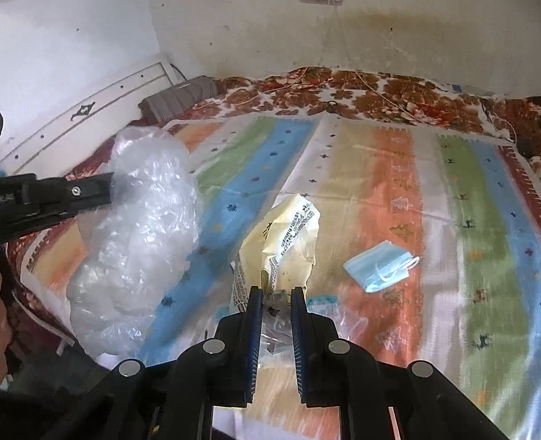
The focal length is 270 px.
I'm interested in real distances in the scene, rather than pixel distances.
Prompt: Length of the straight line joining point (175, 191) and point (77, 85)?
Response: approximately 133.4 centimetres

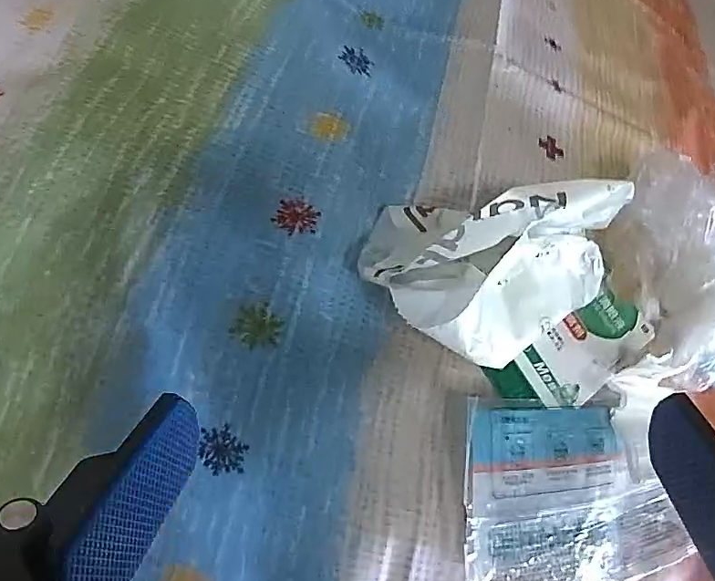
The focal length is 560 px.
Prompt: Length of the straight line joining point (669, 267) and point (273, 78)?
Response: approximately 26.0 centimetres

